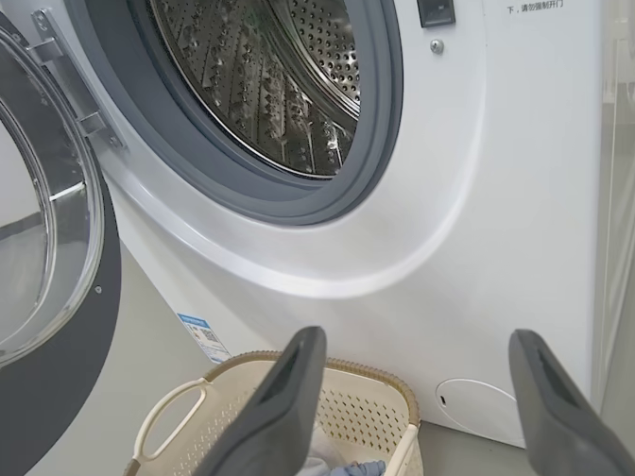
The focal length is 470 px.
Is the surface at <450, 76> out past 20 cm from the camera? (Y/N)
Y

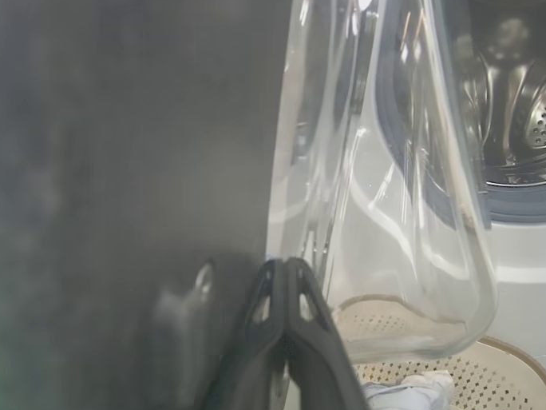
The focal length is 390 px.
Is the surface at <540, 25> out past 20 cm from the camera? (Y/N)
Y

